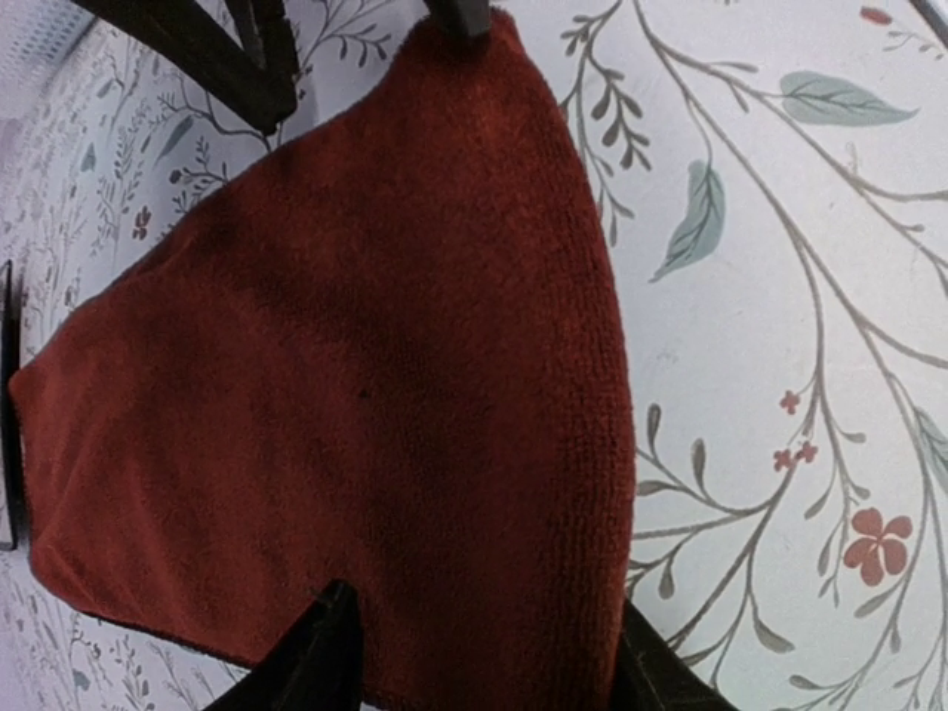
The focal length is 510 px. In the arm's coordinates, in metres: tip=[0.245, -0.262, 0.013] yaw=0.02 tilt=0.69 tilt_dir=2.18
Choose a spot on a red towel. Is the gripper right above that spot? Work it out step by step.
Red towel: pixel (357, 378)
Where the gripper would land: (471, 603)
Offset right in the picture ≈ -0.028 m
Offset up in the picture ≈ 0.047 m
Picture right, in the arm's axes = (cos(yaw), sin(yaw)) = (cos(0.02), sin(0.02)) = (1.000, 0.020)
Picture up, in the arm's axes = (-sin(yaw), cos(yaw)) = (-0.020, 1.000)
Move = offset right × picture right + offset up × picture up = -0.028 × (1.000, 0.020) + 0.047 × (-0.020, 1.000) = (-0.029, 0.046) m
New position = tip + move = (0.245, -0.262) + (-0.029, 0.046) = (0.216, -0.216) m
Length of the move = √((-0.029)² + 0.046²) = 0.054 m
Lined up (within 0.02 m)? 0.054 ≥ 0.02, so no
